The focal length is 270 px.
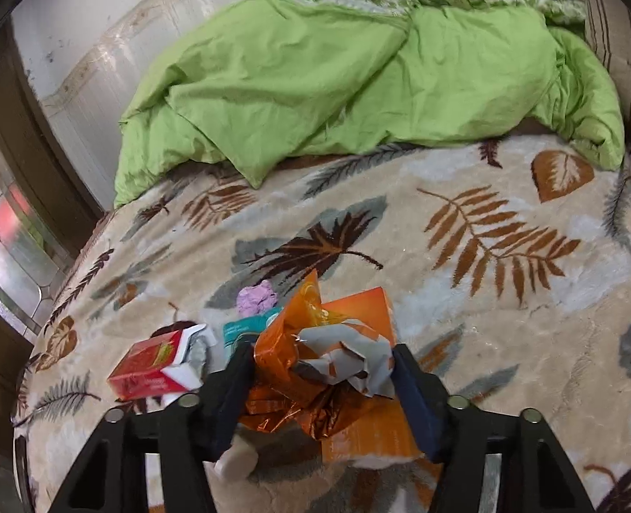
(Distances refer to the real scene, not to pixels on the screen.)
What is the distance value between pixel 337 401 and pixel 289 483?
0.258ft

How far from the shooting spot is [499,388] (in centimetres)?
11.8

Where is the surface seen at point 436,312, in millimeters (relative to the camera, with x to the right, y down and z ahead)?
(82, 37, 169)

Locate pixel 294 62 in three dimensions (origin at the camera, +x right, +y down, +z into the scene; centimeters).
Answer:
(-3.1, -27.2, 30.6)

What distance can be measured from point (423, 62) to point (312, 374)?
425 mm

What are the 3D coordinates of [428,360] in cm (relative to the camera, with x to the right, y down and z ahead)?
(7.0, 6.3, 14.8)

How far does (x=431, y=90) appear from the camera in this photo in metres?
0.308

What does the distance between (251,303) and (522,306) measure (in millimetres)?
200

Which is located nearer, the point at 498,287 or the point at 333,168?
the point at 498,287

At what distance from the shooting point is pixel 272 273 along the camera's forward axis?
236 millimetres

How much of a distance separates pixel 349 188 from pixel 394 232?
0.303 ft

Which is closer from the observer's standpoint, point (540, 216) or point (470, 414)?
point (470, 414)

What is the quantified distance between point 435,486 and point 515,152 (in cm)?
38.9

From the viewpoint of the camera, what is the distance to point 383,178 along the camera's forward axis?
29.9 cm

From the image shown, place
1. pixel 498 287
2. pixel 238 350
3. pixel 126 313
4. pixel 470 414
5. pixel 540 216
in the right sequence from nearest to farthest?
pixel 470 414
pixel 238 350
pixel 498 287
pixel 540 216
pixel 126 313

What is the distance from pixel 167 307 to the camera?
245 millimetres

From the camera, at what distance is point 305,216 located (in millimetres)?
285

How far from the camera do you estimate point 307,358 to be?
0.095 m

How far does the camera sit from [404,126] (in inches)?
13.43

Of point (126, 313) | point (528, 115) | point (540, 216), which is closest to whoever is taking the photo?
point (540, 216)

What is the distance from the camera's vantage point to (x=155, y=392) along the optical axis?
0.487 feet

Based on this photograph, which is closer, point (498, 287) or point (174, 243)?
point (498, 287)

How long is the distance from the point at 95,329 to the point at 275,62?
0.431 meters
